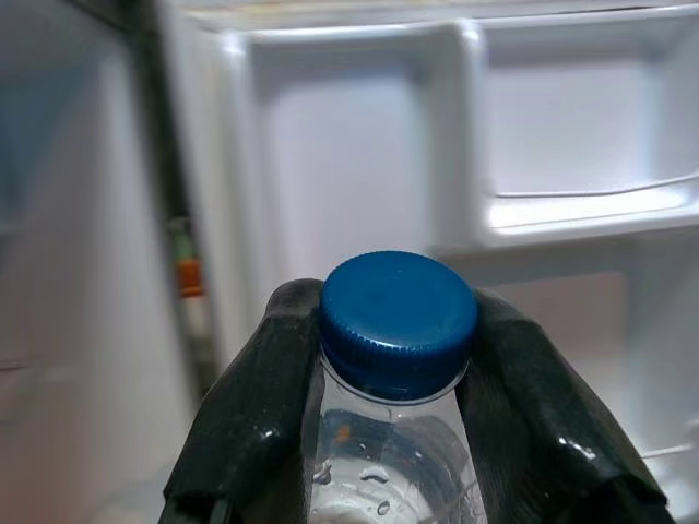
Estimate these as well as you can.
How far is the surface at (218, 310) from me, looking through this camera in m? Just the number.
0.333
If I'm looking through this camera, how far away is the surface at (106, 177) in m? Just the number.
0.318
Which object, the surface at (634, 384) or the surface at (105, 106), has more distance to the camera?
surface at (634, 384)
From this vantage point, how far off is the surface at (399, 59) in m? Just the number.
0.293
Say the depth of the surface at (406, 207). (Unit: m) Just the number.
0.326
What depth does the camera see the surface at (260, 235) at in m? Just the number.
0.312
